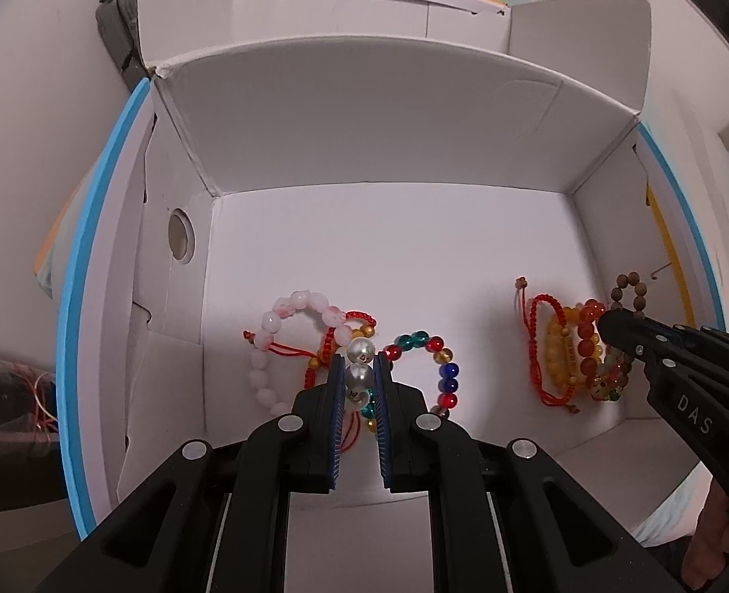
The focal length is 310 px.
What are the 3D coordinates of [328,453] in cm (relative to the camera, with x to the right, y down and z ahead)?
(-0.9, 3.8, 6.9)

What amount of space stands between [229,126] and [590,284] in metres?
0.30

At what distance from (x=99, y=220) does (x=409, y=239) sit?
0.606 feet

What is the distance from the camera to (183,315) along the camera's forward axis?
0.16 m

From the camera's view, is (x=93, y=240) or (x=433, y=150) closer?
(x=93, y=240)

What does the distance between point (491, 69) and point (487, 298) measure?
0.15 m

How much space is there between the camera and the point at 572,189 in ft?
0.78

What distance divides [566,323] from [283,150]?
230 mm

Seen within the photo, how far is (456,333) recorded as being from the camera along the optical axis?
7.72 inches

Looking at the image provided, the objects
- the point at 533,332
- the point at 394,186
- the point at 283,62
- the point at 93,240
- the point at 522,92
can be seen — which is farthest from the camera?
the point at 394,186

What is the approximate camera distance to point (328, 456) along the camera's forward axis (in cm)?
6.8

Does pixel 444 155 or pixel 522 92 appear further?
pixel 444 155

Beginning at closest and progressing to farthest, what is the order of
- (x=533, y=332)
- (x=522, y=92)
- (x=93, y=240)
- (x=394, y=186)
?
(x=93, y=240)
(x=522, y=92)
(x=533, y=332)
(x=394, y=186)

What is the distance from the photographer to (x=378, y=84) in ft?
0.46

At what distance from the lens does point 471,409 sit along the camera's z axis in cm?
18.2

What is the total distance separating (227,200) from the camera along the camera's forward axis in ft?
0.69

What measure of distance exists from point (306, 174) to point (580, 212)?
0.827 feet

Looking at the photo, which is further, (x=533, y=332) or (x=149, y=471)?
(x=533, y=332)

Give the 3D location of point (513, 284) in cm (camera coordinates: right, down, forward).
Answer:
(10.9, -0.9, 21.1)

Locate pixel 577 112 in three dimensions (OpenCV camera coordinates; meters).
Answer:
(0.151, -0.128, 0.151)

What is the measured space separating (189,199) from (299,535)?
0.733ft

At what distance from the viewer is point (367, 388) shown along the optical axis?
117mm

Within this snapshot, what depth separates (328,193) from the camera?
0.715 feet
